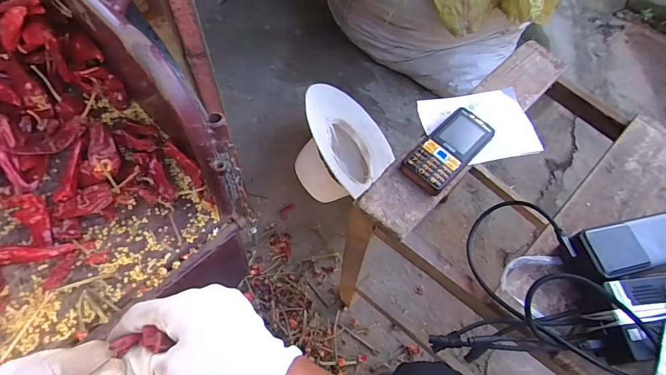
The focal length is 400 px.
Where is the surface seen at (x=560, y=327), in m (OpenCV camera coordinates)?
(0.226, 0.139, 0.401)

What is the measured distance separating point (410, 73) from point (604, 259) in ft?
2.637

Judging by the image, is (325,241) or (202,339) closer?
(202,339)

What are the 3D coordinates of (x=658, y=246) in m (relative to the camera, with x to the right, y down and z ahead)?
(0.317, 0.058, 0.392)

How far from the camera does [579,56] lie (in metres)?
1.067

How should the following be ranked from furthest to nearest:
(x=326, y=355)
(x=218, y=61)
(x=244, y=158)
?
1. (x=218, y=61)
2. (x=244, y=158)
3. (x=326, y=355)

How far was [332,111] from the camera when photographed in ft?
2.916

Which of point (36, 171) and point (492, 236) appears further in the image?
point (492, 236)

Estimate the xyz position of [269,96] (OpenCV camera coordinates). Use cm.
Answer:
(-17.7, -25.1, 111.5)

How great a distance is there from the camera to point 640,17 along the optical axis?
120.9 centimetres

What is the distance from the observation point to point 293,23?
1241 mm

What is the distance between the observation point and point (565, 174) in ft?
3.123

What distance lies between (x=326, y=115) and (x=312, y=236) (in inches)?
10.53

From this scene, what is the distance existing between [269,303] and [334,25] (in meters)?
0.853

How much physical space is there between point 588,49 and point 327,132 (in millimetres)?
759

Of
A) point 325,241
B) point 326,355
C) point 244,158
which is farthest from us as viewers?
point 244,158

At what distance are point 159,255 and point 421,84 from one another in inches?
33.44

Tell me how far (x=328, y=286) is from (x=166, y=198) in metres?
0.453

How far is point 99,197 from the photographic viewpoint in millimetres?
473

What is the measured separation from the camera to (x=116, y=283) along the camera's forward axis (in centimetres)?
44.8

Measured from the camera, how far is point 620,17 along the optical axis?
48.12 inches

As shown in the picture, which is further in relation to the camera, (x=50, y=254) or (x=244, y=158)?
(x=244, y=158)

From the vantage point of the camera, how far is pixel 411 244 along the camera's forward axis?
1.514 feet
